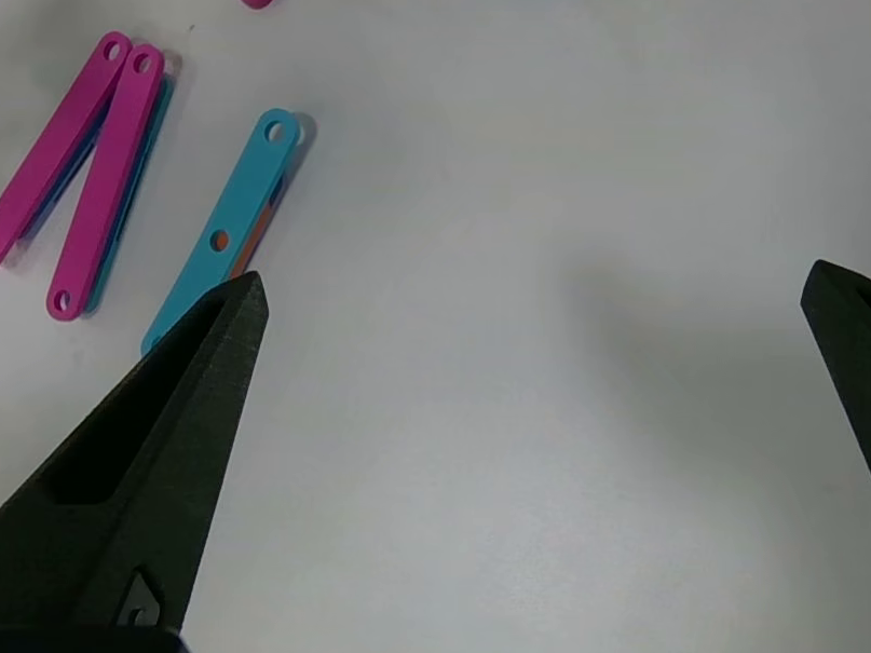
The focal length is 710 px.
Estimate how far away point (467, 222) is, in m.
0.27
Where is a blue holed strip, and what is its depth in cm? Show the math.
Position in the image: (166, 84)
Edge pixels: (88, 314), (171, 77)
Size in the image = sqrt((171 - 88)^2 + (314 - 77)^2) = 251 px
True size: about 11.5 cm
Distance from the camera = focal length * true size / size in the image = 710 * 11.5 / 251 = 32.5 cm
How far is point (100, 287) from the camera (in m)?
0.32
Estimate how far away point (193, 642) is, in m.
0.28
